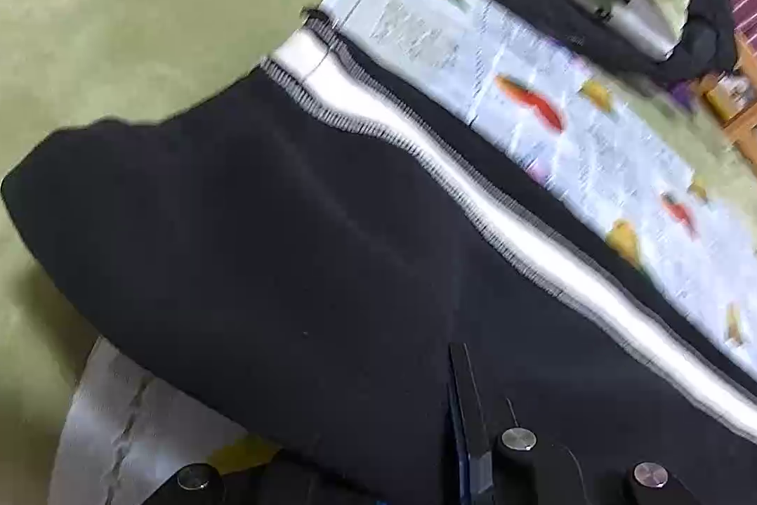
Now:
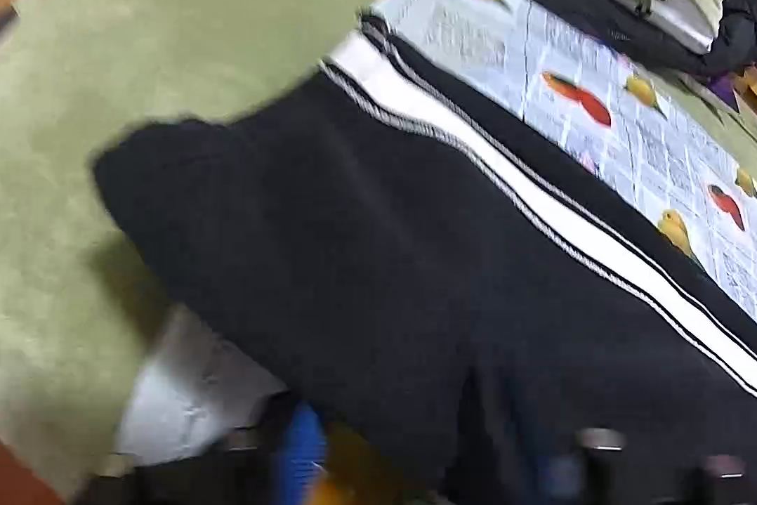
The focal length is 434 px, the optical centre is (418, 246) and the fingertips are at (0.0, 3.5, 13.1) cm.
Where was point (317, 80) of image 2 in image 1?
[257, 79]
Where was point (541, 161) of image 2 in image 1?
[490, 168]
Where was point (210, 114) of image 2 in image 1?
[138, 117]
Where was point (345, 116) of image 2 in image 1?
[292, 118]
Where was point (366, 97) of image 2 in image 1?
[309, 98]
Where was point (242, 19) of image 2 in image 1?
[187, 12]
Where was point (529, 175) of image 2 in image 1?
[480, 181]
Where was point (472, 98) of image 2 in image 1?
[419, 101]
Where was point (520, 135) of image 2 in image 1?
[468, 140]
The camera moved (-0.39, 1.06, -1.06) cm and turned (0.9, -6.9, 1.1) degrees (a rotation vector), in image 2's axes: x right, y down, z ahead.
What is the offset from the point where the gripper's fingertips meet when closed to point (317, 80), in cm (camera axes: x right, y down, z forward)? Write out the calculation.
Same point in image 1: (257, 79)
Lens distortion: too large to triangulate
Depth by eye ≈ 20.4 cm
Right of the camera ≈ -5.1 cm
Down from the camera ≈ -8.4 cm
Offset = (right, down, depth) - fingertips = (-5.1, -8.4, 20.4) - (0.0, 3.5, 13.1) = (-5.1, -11.9, 7.3) cm
Would closing now pinch that exact spot? no
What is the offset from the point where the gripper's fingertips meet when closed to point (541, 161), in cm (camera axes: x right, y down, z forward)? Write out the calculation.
Same point in image 1: (490, 168)
Lens distortion: too large to triangulate
Depth by eye ≈ 26.2 cm
Right of the camera ≈ 7.8 cm
Down from the camera ≈ -5.4 cm
Offset = (right, down, depth) - fingertips = (7.8, -5.4, 26.2) - (0.0, 3.5, 13.1) = (7.8, -8.9, 13.1) cm
Would closing now pinch that exact spot? no
